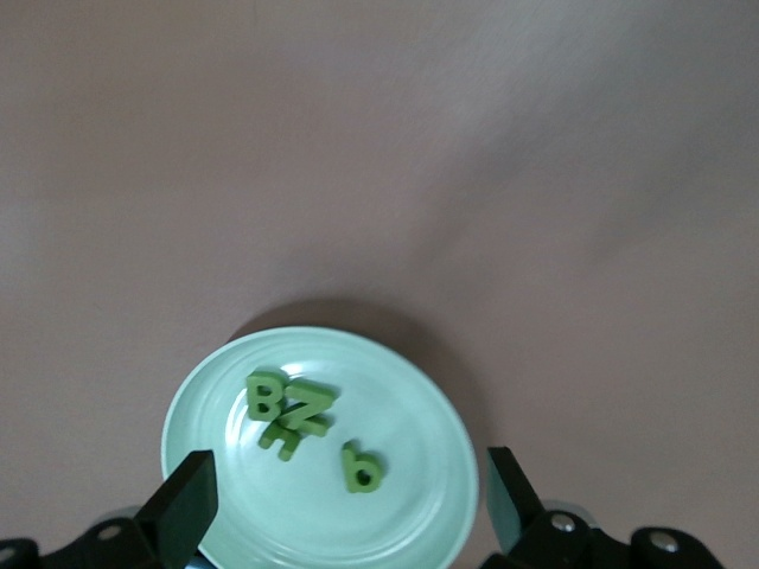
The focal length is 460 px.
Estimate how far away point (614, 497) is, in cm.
28.8
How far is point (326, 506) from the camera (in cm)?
30.9
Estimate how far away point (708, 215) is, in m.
0.24
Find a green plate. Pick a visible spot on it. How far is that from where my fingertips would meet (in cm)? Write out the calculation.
Where the fingertips would meet: at (351, 453), depth: about 16.4 cm
Green plate: at (288, 515), depth: about 31.4 cm
Forward = object depth - fingertip depth = 31.4 - 16.4 = 15.0 cm
Right of the fingertips: about -5.3 cm
Down from the fingertips: about 9.8 cm
Total distance = sqrt(forward^2 + right^2 + down^2) = sqrt(15.0^2 + (-5.3)^2 + 9.8^2) = 18.7 cm
